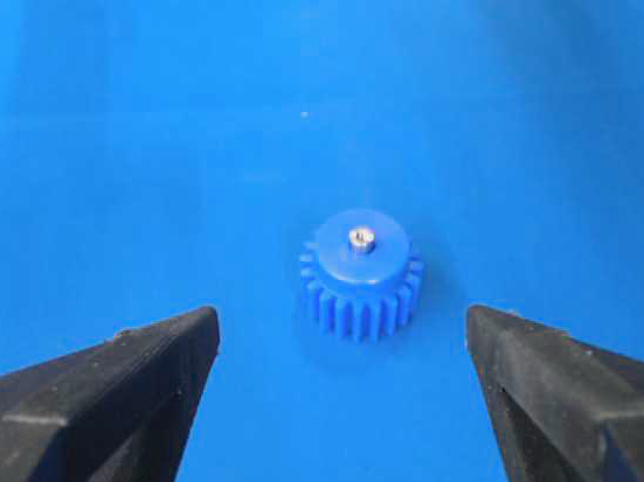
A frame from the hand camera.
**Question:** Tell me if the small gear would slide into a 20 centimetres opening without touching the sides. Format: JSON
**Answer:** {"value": true}

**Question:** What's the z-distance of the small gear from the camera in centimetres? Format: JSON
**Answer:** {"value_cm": 37.9}

